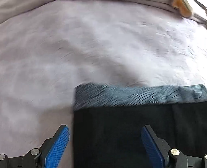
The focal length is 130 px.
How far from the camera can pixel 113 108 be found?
0.173m

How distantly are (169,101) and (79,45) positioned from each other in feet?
0.670

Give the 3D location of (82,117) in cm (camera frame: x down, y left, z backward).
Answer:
(4.5, 2.9, -16.6)

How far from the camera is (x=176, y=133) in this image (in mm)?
167

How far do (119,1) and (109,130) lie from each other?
1.280 feet

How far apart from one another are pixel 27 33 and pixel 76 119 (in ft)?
0.827

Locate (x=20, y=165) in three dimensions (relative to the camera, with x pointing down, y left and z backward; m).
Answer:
(0.054, 0.057, -0.059)

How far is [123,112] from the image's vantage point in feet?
0.566

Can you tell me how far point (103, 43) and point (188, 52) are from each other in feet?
0.864

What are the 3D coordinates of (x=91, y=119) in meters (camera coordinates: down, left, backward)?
(0.048, 0.016, -0.164)

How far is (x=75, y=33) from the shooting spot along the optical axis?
264 mm

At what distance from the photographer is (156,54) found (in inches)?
11.20

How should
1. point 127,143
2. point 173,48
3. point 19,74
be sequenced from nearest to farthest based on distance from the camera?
point 127,143
point 19,74
point 173,48

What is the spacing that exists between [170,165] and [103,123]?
0.112 m

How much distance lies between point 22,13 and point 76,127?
1.246 feet

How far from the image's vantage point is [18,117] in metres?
0.190

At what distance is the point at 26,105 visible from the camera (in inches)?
7.92

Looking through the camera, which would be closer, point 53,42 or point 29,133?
point 29,133

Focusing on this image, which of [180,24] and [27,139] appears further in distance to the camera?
[180,24]

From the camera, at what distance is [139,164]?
0.462ft

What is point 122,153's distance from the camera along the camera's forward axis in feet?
0.483

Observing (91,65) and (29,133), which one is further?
(91,65)

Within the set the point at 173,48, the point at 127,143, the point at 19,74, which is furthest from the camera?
the point at 173,48
